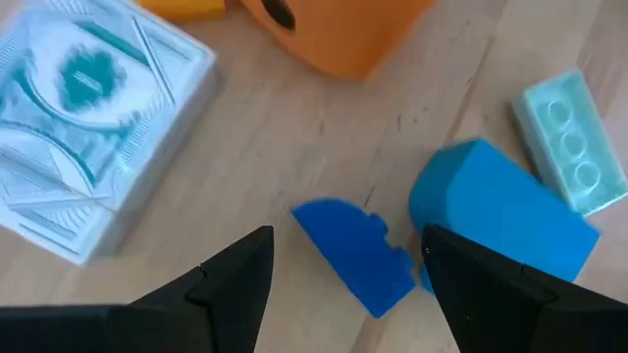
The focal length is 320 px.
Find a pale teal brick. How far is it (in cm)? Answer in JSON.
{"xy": [567, 140], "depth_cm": 14.6}
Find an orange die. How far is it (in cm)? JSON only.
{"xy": [338, 28], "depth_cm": 10.1}
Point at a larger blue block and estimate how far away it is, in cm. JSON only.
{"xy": [500, 212], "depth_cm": 11.8}
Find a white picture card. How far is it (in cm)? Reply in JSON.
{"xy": [88, 127], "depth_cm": 11.1}
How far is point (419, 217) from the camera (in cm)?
13.6
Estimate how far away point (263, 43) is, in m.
0.141
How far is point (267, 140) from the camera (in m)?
0.139
